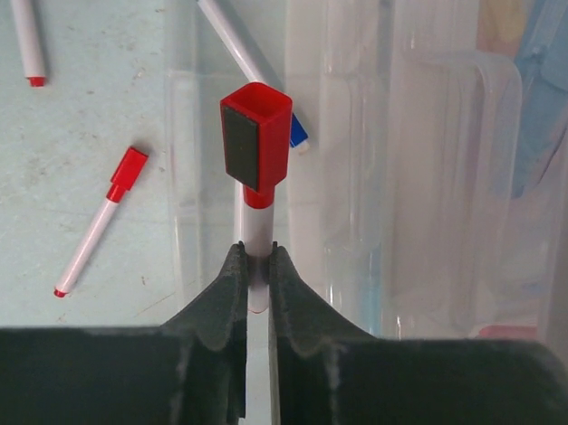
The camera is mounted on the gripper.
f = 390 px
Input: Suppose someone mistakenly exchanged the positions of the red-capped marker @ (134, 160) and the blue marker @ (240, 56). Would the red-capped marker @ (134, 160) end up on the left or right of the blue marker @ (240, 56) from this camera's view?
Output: Right
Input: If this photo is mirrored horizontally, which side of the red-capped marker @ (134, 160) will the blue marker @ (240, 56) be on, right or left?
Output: Left
